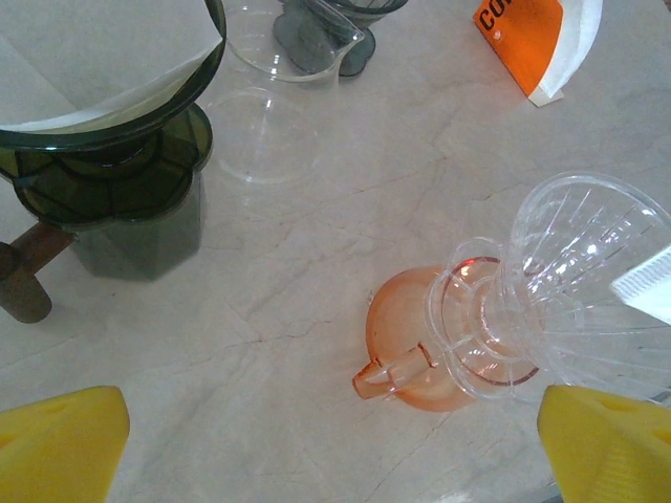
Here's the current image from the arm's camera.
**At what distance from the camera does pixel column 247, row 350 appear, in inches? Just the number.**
11

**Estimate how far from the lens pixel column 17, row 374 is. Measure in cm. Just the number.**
23

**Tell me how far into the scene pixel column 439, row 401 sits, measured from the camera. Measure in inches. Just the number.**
11

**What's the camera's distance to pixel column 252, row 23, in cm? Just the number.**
37

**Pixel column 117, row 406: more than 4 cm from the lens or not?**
yes

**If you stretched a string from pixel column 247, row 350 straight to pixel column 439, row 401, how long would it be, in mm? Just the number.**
140

